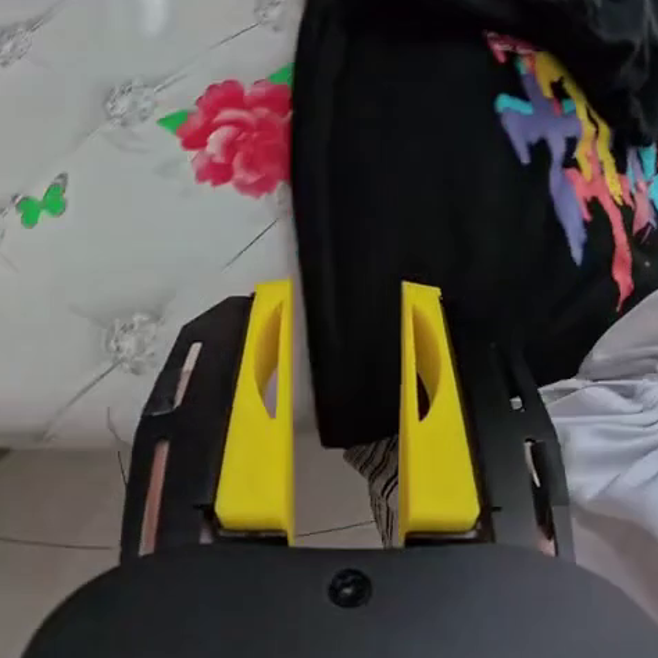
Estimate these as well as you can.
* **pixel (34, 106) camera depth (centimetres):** 20.0
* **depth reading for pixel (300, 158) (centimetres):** 22.9
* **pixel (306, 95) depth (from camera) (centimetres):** 22.5
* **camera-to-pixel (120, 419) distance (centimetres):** 22.7
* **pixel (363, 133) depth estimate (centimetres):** 23.7
